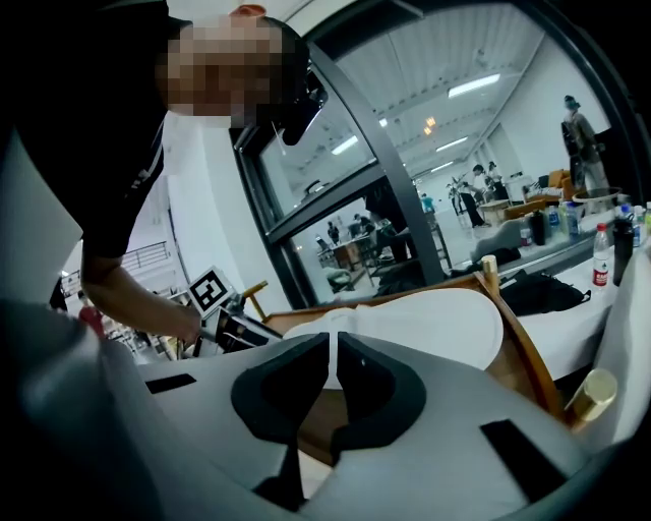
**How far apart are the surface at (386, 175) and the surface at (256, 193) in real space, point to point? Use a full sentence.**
The surface at (386, 175) and the surface at (256, 193) sit about 0.929 meters from each other.

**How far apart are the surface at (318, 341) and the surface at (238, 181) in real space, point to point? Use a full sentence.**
The surface at (318, 341) and the surface at (238, 181) sit about 1.311 meters from each other.

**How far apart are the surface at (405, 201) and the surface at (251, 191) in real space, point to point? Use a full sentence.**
The surface at (405, 201) and the surface at (251, 191) sit about 1.042 meters from each other.

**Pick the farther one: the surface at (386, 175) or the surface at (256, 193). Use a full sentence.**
Between the surface at (386, 175) and the surface at (256, 193), the object deeper in the scene is the surface at (256, 193).

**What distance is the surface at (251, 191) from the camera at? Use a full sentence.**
From where the picture was taken, the surface at (251, 191) is about 1.024 meters away.

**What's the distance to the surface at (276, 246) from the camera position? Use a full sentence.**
The range from the camera to the surface at (276, 246) is 1.123 meters.

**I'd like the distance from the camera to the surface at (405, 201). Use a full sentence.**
The surface at (405, 201) is at a depth of 0.528 meters.

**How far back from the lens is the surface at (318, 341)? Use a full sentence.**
Relative to the camera, the surface at (318, 341) sits at a depth of 0.091 meters.

